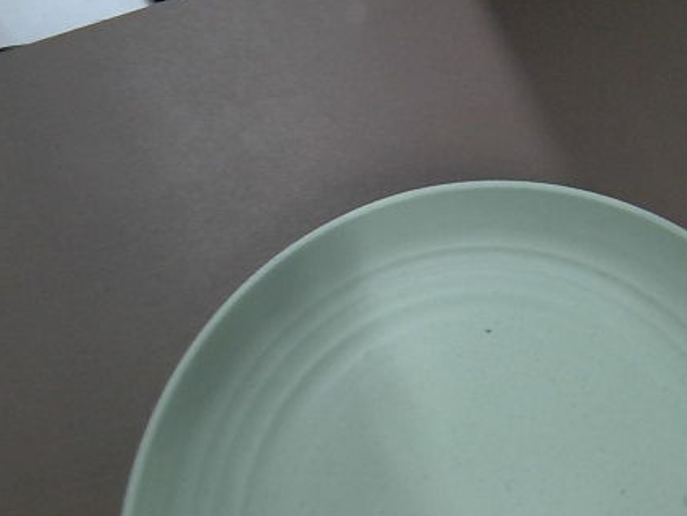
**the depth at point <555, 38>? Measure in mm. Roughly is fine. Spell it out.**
two hundred ninety-three millimetres

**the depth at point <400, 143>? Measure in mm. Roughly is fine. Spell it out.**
two hundred seventy-seven millimetres

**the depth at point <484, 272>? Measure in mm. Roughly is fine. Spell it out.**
two hundred fifty-five millimetres

